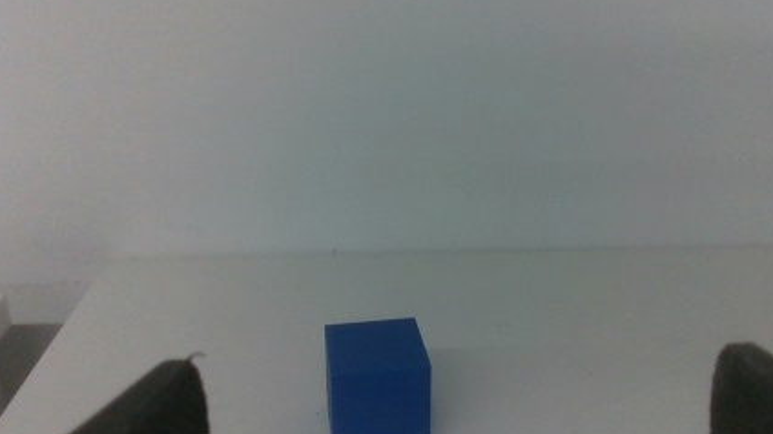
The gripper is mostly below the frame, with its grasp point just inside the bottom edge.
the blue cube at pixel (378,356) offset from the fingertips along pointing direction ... 262 mm
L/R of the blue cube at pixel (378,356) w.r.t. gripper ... left
